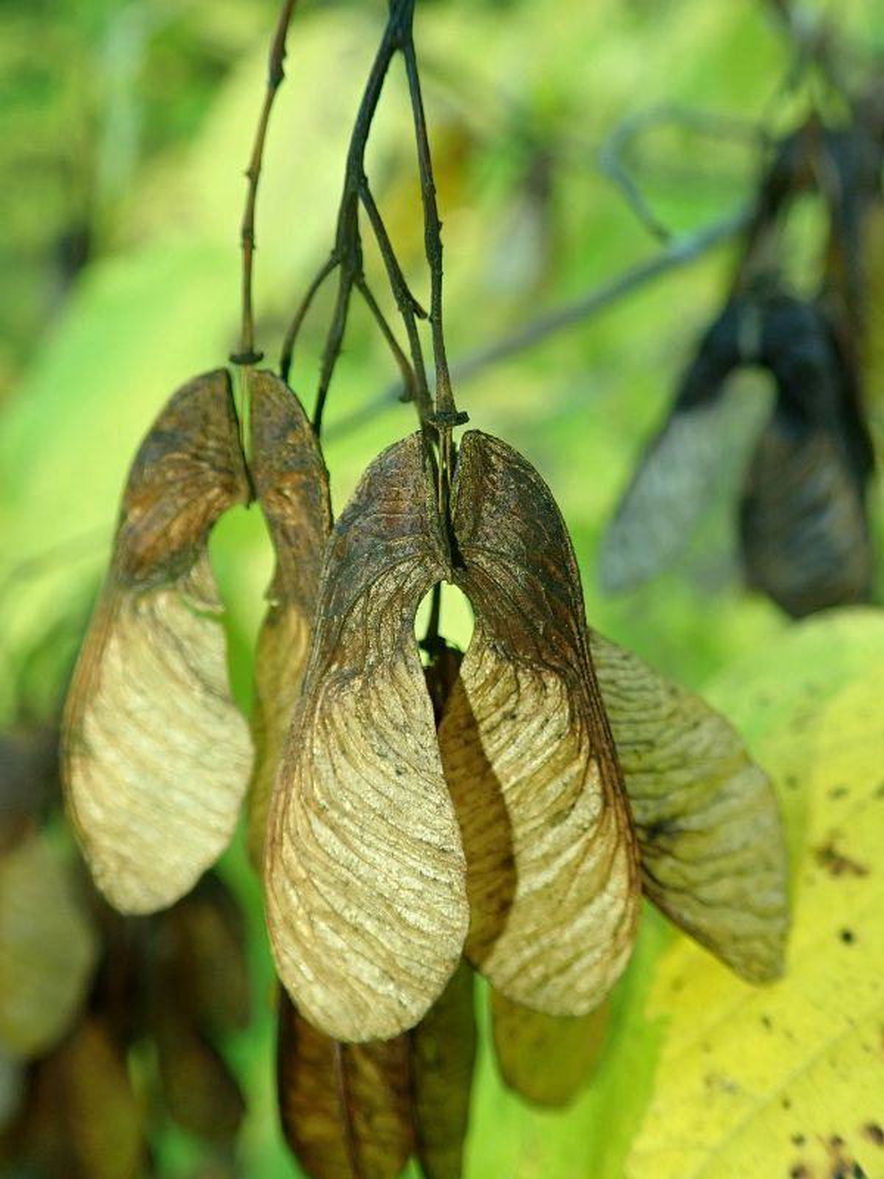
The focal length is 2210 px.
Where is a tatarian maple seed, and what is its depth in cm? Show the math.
Position in the image: (370, 780)
Edge pixels: (357, 1036), (388, 448)
Apparent size = sqrt((388 - 357)**2 + (1036 - 448)**2) = 589 px
True size ~ 2.9 cm
Depth = focal length * true size / apparent size = 2210 * 2.9 / 589 = 10.9 cm
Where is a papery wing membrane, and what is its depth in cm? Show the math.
Position in the image: (532, 750)
Edge pixels: (497, 441), (563, 1011)
Apparent size = sqrt((563 - 497)**2 + (1011 - 441)**2) = 574 px
True size ~ 2.9 cm
Depth = focal length * true size / apparent size = 2210 * 2.9 / 574 = 11.2 cm
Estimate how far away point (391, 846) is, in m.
0.107
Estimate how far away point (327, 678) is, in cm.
10.8
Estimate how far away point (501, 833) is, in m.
0.111
